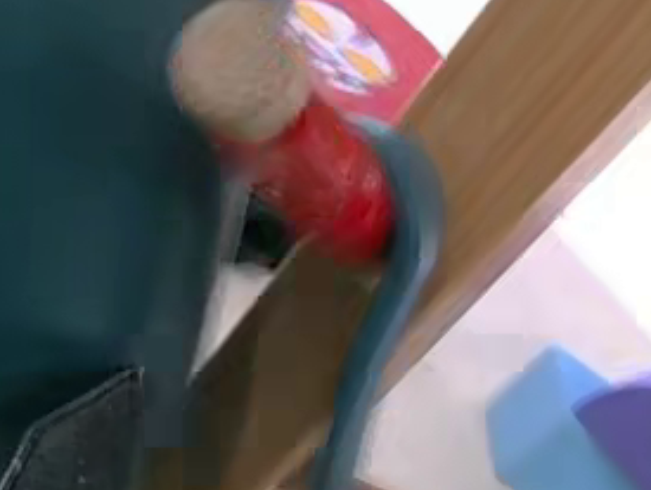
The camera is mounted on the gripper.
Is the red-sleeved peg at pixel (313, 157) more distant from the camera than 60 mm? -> yes
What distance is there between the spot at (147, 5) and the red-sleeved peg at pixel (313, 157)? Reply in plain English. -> 20 mm
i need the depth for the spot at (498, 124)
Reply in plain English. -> Roughly 113 mm from the viewpoint.
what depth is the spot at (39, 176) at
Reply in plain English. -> I'd say 86 mm.
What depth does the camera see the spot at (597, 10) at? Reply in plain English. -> Roughly 106 mm from the viewpoint.
